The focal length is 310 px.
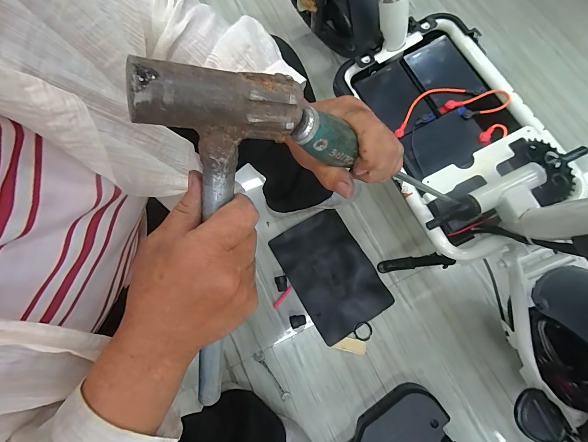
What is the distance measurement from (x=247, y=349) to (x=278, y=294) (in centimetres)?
14.6

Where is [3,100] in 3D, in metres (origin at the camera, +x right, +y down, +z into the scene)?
(-0.154, -0.064, 0.162)

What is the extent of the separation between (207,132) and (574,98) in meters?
1.199

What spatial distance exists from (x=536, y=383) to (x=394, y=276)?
319 mm

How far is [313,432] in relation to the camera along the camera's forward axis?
667 millimetres

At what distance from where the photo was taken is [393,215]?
2.664 ft

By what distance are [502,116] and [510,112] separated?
0.015 meters

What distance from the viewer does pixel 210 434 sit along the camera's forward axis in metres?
0.440

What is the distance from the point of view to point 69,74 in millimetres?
208

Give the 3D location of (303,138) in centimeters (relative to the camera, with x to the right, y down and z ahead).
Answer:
(0.6, -5.7, 21.1)

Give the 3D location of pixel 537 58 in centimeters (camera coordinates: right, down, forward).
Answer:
(77.6, -51.7, 97.4)

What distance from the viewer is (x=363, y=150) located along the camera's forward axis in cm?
23.3

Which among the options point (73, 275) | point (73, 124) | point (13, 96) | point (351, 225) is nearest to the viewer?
point (13, 96)

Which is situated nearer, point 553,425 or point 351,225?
point 553,425

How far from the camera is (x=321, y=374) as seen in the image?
703mm

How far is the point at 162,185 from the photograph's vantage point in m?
0.299

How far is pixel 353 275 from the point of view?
0.755m

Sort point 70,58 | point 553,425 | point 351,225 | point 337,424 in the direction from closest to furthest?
point 70,58, point 553,425, point 337,424, point 351,225

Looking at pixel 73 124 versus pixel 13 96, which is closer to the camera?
pixel 13 96

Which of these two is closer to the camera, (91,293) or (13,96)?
(13,96)

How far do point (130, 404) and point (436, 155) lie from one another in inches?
22.22

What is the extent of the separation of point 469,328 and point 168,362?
2.412 feet

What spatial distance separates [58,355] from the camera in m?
0.242
